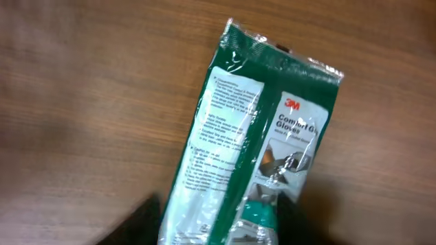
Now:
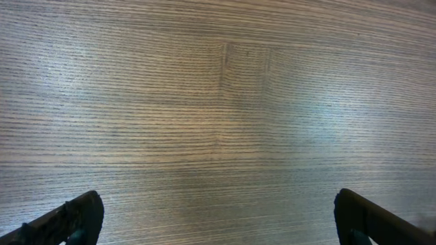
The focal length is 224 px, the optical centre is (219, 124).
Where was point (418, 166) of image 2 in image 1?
[417, 189]
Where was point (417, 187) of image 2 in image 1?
[417, 210]
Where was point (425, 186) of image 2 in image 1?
[424, 211]
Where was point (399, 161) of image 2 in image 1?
[398, 181]
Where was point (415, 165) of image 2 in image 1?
[414, 188]
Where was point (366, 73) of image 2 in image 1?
[367, 98]
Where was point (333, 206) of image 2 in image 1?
on the gripper
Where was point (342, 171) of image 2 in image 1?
[342, 180]
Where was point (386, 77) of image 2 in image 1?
[385, 104]
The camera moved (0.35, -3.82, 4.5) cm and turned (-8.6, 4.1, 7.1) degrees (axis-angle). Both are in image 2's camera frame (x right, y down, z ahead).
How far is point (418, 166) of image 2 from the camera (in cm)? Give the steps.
In image 1: (417, 189)
Lens distortion: small
Corrected for the turn = (417, 189) rotated by (8.6, -4.1, -7.1) degrees = (390, 129)
Shift in y = 129 - 166 = -37 px
Pixels from centre = 129 - 124 = 5 px
Depth = (focal length * move down - pixels from centre * move ahead) / shift = (224 * (-3.82) - 5 * 4.5) / (-37) = (-855.68 - 22.5) / (-37) = -878.18 / (-37) = 23.7 cm
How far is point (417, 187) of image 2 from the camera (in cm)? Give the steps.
In image 1: (417, 210)
Lens distortion: small
Corrected for the turn = (417, 210) rotated by (8.6, -4.1, -7.1) degrees = (390, 148)
Shift in y = 148 - 187 = -39 px
Pixels from centre = 148 - 124 = 24 px
Depth = (focal length * move down - pixels from centre * move ahead) / shift = (224 * (-3.82) - 24 * 4.5) / (-39) = (-855.68 - 108) / (-39) = -963.68 / (-39) = 24.7 cm
